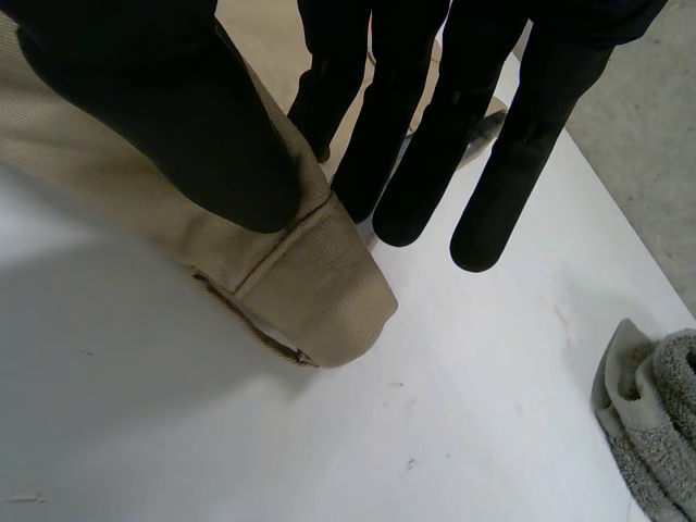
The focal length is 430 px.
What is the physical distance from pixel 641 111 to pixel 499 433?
552 millimetres

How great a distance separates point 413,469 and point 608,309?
31.1cm

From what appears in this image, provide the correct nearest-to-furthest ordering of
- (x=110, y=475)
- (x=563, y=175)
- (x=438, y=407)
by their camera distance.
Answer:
(x=110, y=475)
(x=438, y=407)
(x=563, y=175)

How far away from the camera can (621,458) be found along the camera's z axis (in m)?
0.285

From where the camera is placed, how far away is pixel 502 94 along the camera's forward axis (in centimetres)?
50.3

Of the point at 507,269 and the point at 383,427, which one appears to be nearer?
the point at 383,427

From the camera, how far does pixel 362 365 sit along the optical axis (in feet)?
0.634

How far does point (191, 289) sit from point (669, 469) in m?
0.306

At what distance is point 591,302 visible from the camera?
1.257 feet

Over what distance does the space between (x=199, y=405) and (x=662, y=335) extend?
20.45 inches

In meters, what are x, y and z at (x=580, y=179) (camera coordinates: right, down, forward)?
(0.308, -0.101, 0.556)

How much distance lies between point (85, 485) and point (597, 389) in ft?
1.087

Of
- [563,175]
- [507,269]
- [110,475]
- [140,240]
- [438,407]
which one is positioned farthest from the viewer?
[563,175]

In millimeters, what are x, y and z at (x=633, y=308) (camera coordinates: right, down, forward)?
(307, 54, 452)

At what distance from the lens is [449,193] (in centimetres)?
31.3

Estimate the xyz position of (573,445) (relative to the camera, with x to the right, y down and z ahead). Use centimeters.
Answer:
(14.5, 11.9, 26.8)

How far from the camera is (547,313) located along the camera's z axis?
0.322 m

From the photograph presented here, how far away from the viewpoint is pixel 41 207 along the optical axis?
0.466ft

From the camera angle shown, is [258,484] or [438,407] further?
[438,407]

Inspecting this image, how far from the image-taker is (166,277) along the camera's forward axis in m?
0.157

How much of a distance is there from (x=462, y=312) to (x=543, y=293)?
0.113m

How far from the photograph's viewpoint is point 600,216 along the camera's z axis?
53.5 cm

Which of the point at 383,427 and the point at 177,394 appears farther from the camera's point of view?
the point at 383,427
